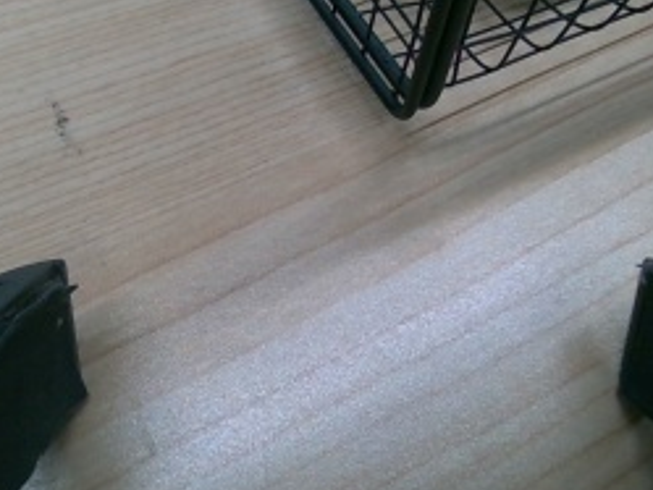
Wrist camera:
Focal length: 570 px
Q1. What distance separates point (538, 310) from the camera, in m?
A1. 0.108 m

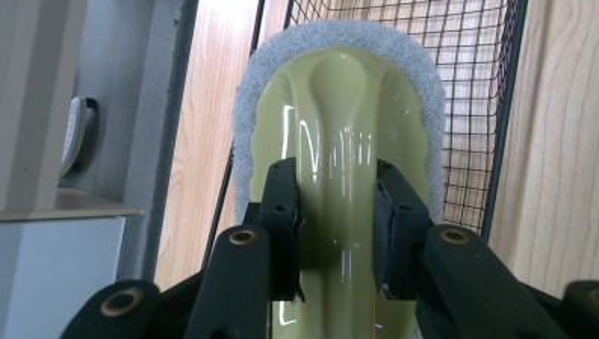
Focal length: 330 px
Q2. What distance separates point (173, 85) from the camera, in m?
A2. 1.308 m

